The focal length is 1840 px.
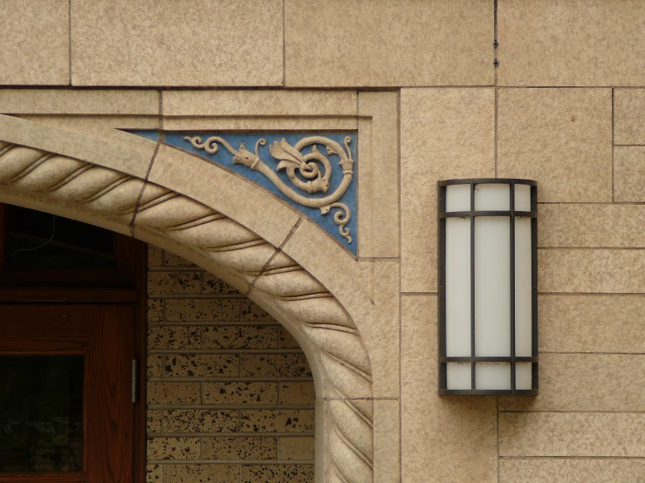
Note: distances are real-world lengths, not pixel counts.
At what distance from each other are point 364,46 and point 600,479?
6.34 ft

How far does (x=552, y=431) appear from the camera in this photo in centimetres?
713

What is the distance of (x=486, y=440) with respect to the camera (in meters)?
7.13

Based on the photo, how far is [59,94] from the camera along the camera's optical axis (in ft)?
23.4

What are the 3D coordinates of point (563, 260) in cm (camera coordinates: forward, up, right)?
(723, -7, 95)

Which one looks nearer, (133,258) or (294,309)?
(294,309)

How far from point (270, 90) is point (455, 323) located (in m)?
1.19

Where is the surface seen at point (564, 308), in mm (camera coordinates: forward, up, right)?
(7195, -261, 946)

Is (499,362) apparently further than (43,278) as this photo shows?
No

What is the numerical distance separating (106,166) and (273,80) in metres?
0.74

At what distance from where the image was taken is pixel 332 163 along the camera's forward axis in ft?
23.9

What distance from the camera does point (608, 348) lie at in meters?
7.16

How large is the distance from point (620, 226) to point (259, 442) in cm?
276

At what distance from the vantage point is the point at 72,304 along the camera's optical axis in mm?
9445

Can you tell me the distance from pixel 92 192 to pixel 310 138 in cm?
89

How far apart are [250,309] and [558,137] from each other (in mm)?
2652

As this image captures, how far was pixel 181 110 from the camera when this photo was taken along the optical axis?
23.6ft

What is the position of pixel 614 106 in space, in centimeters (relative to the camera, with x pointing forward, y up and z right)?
(729, 53, 116)

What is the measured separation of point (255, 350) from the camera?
30.8 feet

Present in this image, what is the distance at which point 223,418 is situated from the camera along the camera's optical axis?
9305 millimetres
